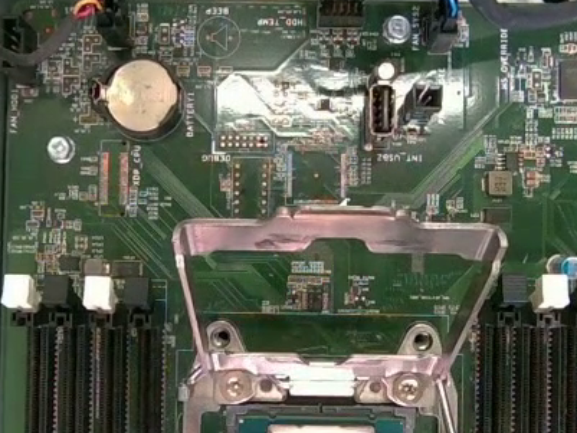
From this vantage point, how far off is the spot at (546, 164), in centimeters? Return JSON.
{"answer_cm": 16.3}
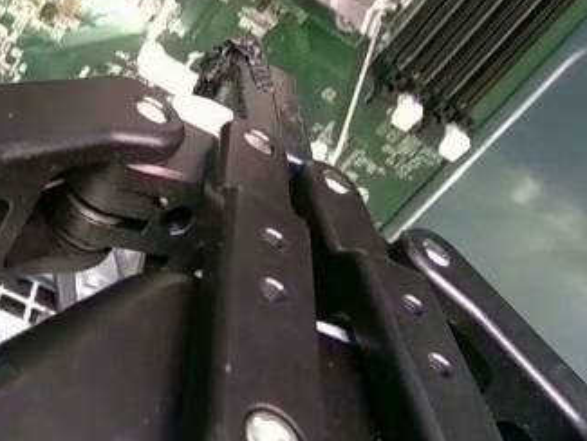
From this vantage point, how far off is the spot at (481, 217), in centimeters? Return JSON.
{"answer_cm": 23.9}
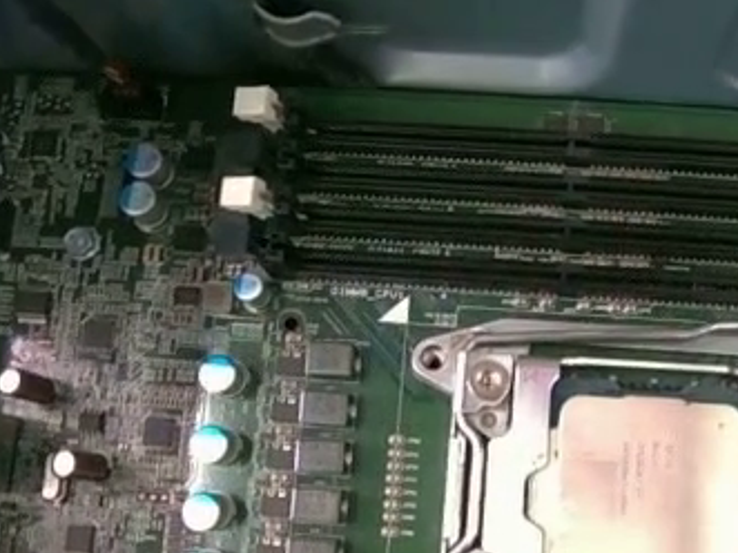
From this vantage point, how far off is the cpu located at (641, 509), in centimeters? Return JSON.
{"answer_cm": 17.1}
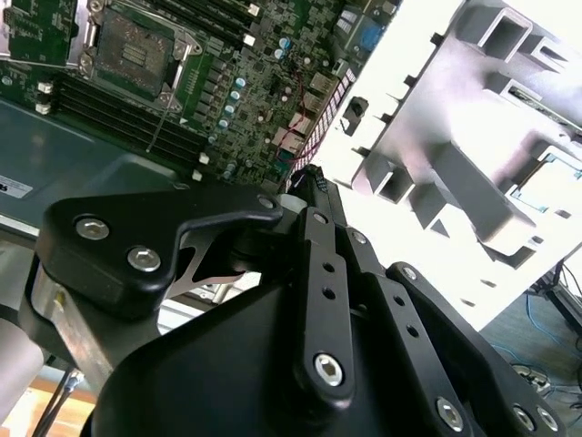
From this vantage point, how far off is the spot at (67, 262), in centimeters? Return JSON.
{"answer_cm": 7.1}
